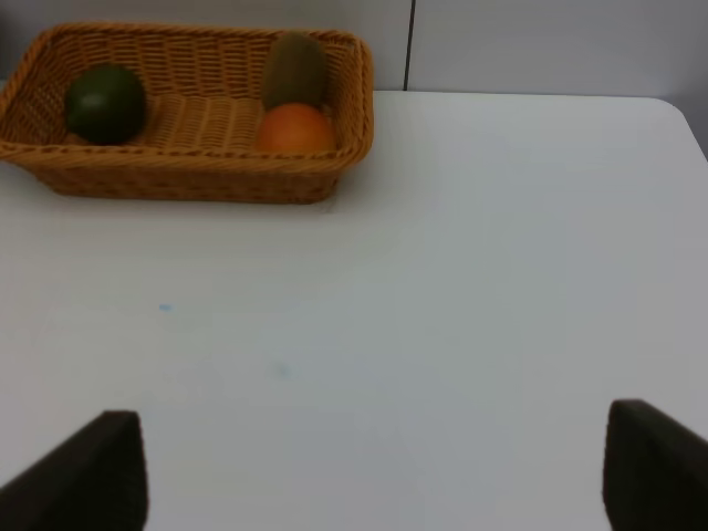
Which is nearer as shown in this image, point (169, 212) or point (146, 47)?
point (169, 212)

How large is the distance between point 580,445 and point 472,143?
0.317m

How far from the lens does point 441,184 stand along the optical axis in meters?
0.597

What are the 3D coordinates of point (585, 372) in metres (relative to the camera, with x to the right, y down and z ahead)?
(0.156, 0.071, 0.461)

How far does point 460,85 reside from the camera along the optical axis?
2.314 feet

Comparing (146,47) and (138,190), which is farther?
(146,47)

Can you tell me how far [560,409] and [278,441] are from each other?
18.2 cm

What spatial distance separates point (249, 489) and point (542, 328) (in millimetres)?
233

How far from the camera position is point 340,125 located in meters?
0.614

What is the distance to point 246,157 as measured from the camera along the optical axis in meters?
0.521

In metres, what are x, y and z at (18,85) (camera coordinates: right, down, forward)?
(-0.278, -0.149, 0.559)

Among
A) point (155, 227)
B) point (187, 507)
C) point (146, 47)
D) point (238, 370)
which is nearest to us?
point (187, 507)

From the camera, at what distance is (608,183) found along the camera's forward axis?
607mm

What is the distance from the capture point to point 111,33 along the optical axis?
627mm

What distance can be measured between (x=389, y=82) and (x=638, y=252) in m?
0.308

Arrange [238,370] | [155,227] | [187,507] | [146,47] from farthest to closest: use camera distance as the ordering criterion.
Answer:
1. [146,47]
2. [155,227]
3. [238,370]
4. [187,507]

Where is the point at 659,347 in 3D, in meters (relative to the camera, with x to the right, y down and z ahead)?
(0.214, 0.057, 0.479)

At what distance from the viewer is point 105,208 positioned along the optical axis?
55.2 centimetres

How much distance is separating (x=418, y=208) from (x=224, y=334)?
0.202 meters

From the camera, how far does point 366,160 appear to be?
0.614 meters

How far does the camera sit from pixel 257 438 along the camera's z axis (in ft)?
1.362

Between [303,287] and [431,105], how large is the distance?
0.277 meters

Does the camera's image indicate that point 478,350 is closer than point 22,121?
Yes
